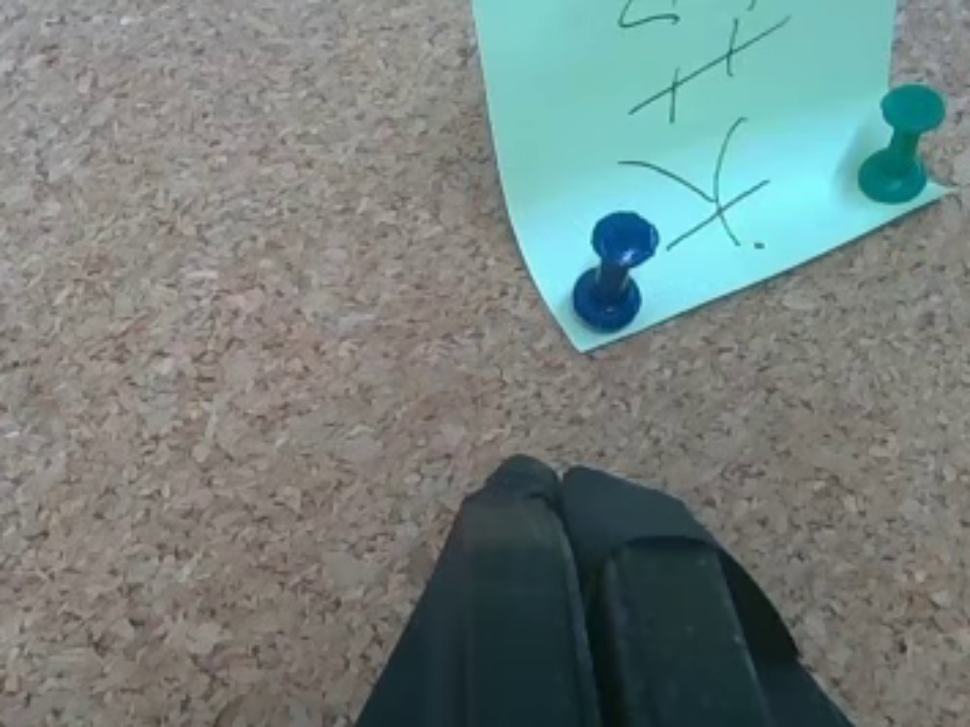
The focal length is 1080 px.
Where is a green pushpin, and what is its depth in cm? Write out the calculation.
Location: (903, 146)
Edge pixels: (884, 203), (922, 86)
Size in the image = sqrt((922 - 884)^2 + (203 - 86)^2) = 123 px
Real size ≈ 1.4 cm
Distance = focal length * real size / size in the image = 1080 * 1.4 / 123 = 12.3 cm
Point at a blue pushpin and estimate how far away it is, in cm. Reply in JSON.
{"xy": [616, 271], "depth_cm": 11.3}
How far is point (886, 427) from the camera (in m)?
0.112
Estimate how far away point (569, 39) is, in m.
0.118
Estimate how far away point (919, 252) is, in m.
0.125
